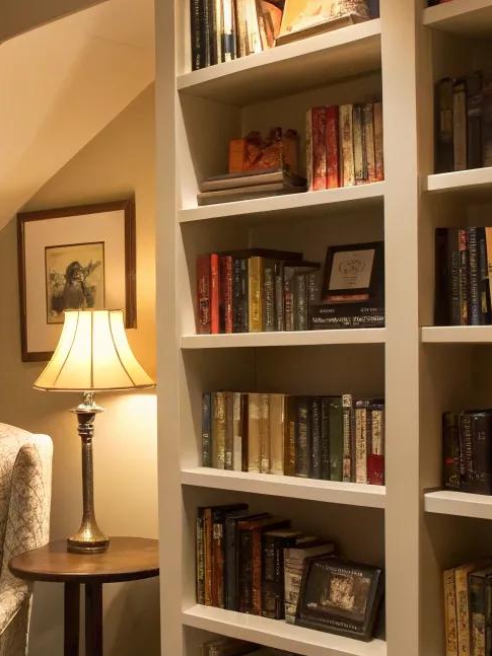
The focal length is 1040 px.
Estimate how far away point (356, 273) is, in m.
2.420
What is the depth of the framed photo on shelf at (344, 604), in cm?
244.1
